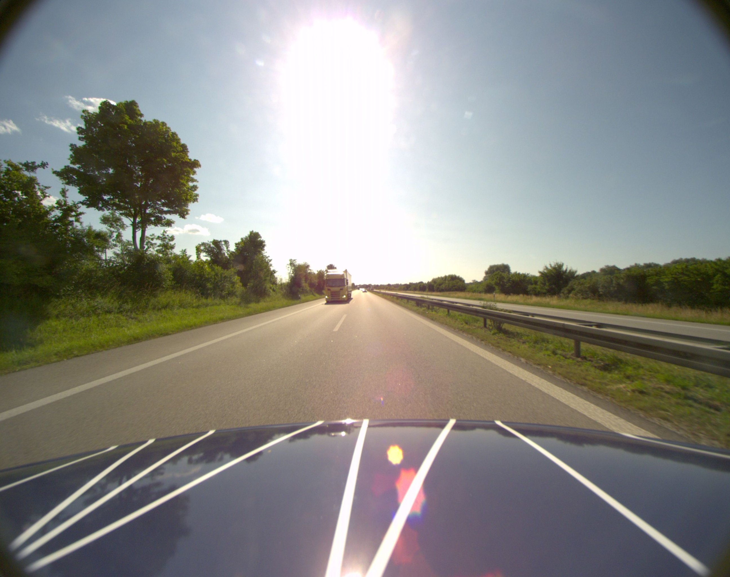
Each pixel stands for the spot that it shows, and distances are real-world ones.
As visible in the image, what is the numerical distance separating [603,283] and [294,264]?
133 ft

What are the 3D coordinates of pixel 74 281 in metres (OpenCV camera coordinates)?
(-11.65, -0.39, 10.22)

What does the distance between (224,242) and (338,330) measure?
25.7 m

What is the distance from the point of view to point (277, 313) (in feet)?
60.2

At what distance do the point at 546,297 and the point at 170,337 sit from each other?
4071cm

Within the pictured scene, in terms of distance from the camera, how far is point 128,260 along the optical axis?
1400 cm

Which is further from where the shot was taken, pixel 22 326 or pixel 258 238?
pixel 258 238

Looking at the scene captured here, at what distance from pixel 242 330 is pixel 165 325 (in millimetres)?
4691

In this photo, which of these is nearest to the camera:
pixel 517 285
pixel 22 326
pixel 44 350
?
pixel 44 350

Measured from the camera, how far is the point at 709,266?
18.0 meters

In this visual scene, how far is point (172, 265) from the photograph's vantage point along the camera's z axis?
69.7 ft

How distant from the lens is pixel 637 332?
931 cm

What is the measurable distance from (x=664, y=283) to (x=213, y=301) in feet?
118

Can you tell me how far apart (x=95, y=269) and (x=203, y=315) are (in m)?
5.47

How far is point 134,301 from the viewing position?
13068 millimetres

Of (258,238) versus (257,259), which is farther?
(258,238)

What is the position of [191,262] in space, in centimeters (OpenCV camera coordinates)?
(-1488, -245, 2179)

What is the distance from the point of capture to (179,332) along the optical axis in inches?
418

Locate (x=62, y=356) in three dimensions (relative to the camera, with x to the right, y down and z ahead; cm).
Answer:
(-811, 174, 685)

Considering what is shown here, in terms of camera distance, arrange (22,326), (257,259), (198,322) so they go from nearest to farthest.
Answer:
(22,326) → (198,322) → (257,259)

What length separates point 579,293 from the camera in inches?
1208

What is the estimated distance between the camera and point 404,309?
18.2 meters
